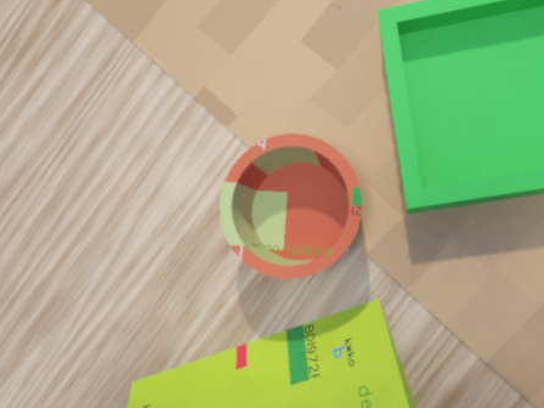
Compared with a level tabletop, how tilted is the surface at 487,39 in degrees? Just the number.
0
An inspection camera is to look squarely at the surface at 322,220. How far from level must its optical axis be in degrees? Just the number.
90
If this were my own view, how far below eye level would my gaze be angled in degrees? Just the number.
73
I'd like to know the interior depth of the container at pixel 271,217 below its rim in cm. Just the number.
1.7
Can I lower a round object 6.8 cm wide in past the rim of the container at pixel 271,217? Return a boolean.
false
